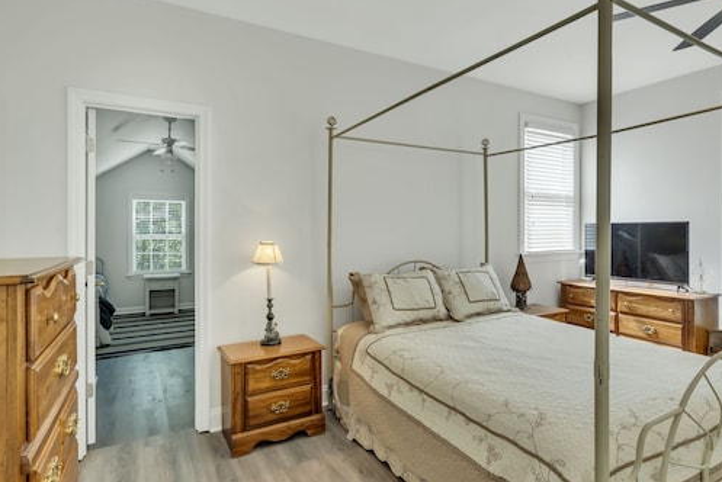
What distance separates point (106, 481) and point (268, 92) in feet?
8.59

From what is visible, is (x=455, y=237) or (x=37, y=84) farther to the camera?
(x=455, y=237)

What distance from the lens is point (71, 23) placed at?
2.67 m

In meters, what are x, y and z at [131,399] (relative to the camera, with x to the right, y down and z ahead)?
(-1.83, 1.27, 3.67)

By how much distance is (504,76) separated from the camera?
409 centimetres

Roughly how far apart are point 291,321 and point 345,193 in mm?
1080

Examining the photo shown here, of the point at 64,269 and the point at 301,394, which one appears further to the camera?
the point at 301,394

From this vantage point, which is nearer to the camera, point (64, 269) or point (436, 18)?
point (64, 269)

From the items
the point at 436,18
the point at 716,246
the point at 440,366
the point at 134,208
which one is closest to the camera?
the point at 440,366

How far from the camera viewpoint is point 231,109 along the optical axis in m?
3.09

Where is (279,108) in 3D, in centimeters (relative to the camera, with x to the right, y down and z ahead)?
(-60, -100, 325)

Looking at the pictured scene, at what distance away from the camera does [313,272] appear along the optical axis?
11.2 ft

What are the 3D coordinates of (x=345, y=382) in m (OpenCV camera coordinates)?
(-0.10, 0.99, 3.10)

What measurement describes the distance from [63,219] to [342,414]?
2168mm

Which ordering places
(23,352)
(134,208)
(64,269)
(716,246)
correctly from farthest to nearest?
(134,208), (716,246), (64,269), (23,352)

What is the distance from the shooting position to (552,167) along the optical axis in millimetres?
4684

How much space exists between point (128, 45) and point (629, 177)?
4629 millimetres

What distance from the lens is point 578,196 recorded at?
15.9ft

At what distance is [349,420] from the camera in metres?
3.01

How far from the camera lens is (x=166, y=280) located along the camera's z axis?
7181mm

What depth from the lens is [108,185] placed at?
23.0 ft

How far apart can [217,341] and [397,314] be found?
1258 mm

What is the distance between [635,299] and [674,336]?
42 centimetres
